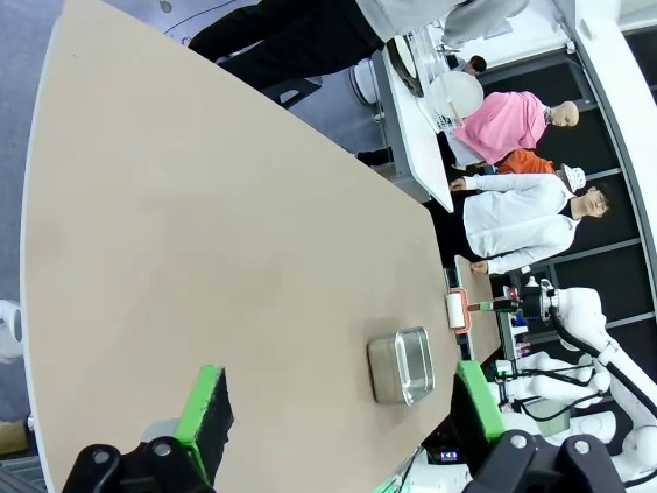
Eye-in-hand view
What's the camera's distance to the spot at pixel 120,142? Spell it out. Thirty-four centimetres
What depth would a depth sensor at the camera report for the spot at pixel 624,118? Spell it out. Three hundred fifty-one centimetres
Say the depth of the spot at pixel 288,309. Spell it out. Fifty-one centimetres
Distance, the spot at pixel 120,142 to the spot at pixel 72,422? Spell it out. Twenty-four centimetres
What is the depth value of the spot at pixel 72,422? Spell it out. Twenty-four centimetres
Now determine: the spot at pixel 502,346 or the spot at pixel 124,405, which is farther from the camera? The spot at pixel 502,346
